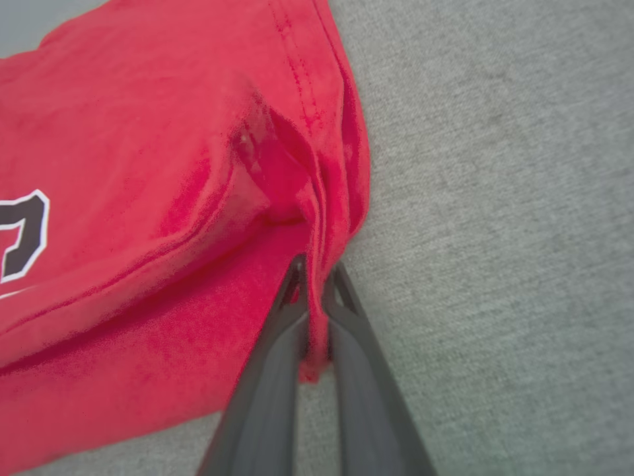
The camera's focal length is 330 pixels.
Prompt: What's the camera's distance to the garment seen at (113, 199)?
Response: 13.0 centimeters

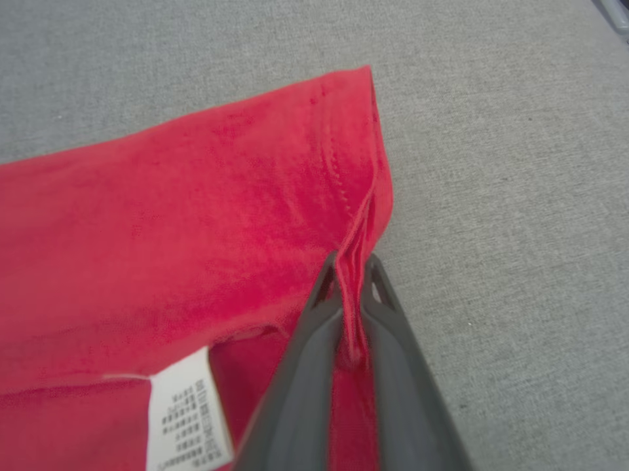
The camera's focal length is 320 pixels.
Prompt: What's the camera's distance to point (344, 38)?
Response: 17.5 centimeters

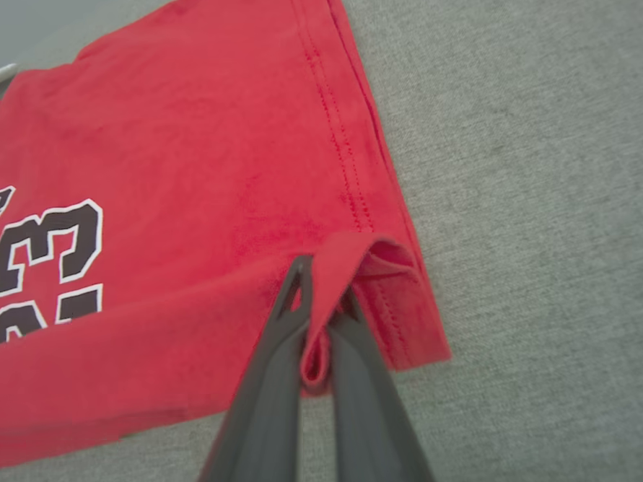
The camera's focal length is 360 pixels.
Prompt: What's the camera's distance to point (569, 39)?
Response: 14.4 centimeters

